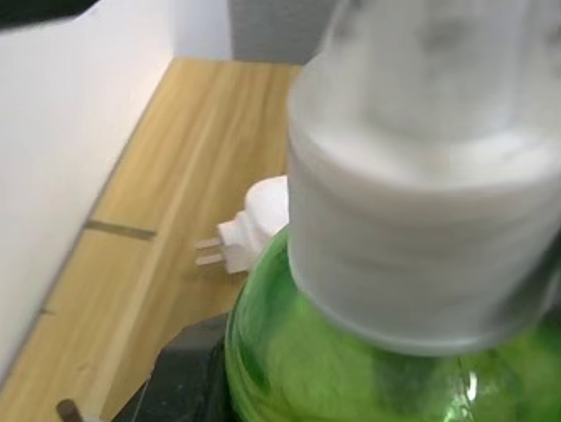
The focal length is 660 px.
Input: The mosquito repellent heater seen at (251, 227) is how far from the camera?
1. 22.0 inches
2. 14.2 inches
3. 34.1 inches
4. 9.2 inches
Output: 2. 14.2 inches
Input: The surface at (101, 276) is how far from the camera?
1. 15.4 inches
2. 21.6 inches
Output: 1. 15.4 inches
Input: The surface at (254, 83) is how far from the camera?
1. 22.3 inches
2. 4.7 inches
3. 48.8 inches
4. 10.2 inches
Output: 1. 22.3 inches
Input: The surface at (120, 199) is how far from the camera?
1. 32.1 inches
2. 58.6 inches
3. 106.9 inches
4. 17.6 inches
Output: 4. 17.6 inches
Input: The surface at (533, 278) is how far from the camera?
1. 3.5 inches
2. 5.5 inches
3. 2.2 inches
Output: 3. 2.2 inches
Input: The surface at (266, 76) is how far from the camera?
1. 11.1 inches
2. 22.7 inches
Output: 2. 22.7 inches
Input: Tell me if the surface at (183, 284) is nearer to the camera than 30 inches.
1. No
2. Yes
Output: 2. Yes
